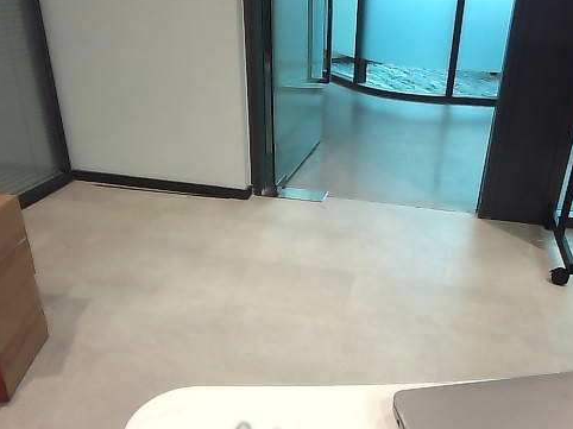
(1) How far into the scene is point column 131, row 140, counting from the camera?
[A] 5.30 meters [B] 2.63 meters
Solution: B
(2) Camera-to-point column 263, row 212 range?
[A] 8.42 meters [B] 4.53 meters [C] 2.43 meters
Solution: C
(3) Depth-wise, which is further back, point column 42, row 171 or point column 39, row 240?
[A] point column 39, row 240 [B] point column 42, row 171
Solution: B
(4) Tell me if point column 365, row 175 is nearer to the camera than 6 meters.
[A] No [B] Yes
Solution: B
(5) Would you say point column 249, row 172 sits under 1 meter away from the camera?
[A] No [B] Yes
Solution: A
